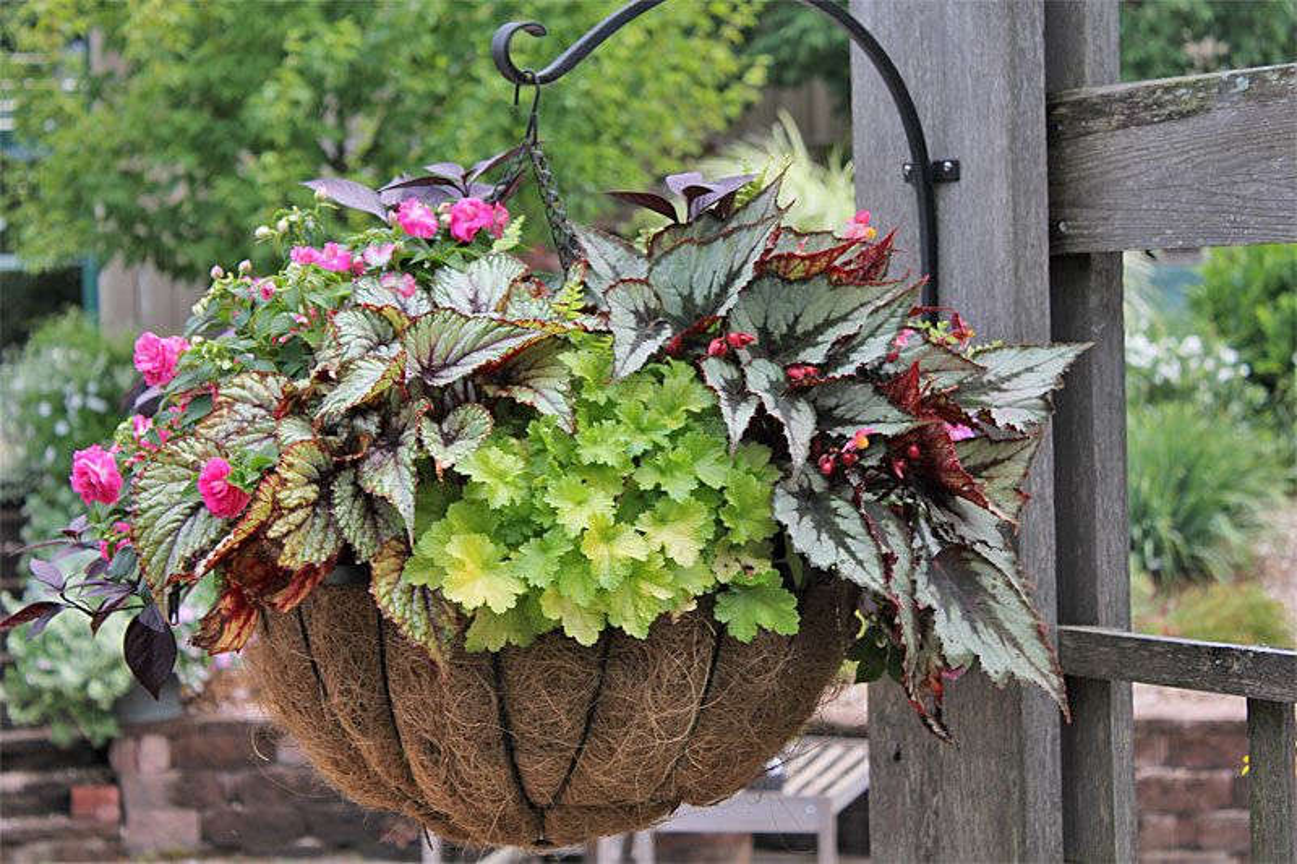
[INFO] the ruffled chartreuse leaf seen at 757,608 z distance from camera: 1.50 meters
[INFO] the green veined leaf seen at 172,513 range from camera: 1.49 meters
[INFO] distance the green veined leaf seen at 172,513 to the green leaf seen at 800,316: 0.43 meters
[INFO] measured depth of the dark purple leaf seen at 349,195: 1.68 meters
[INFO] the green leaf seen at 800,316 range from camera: 1.54 meters
